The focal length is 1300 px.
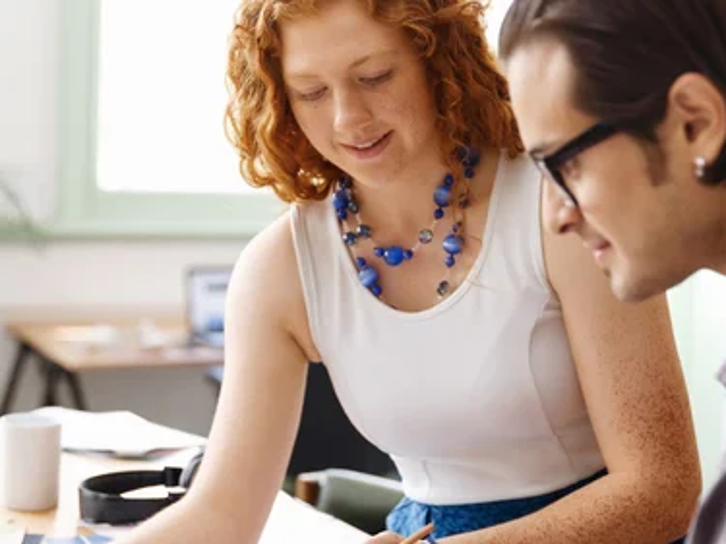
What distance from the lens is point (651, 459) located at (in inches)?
53.3

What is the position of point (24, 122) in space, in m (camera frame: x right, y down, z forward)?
(-1.12, -0.49, 4.27)

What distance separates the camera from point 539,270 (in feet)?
4.68

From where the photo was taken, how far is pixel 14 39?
4219 mm

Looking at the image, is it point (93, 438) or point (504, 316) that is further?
point (93, 438)

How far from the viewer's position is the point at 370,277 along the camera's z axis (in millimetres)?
1505

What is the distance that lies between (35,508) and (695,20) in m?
1.13

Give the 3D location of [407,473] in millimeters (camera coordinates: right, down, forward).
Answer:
(54, 243, 1575)

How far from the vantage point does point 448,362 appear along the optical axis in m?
1.45

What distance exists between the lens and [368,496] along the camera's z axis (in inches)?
77.2

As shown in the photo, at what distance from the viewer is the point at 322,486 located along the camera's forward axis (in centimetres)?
202

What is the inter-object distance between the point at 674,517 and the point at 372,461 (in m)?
1.56

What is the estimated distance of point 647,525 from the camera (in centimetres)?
136

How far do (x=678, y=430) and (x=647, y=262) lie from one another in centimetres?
56

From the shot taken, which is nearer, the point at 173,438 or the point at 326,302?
the point at 326,302

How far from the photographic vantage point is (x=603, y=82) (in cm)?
80

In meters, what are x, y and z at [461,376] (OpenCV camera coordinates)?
(0.11, 0.12, 1.44)

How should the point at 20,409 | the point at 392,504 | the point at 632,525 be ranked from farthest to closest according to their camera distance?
the point at 20,409
the point at 392,504
the point at 632,525

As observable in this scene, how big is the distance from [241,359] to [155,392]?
306 centimetres

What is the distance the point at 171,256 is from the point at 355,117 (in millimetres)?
3220

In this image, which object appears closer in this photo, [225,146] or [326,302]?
[326,302]

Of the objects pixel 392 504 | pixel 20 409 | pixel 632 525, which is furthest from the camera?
pixel 20 409

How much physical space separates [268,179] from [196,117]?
311cm
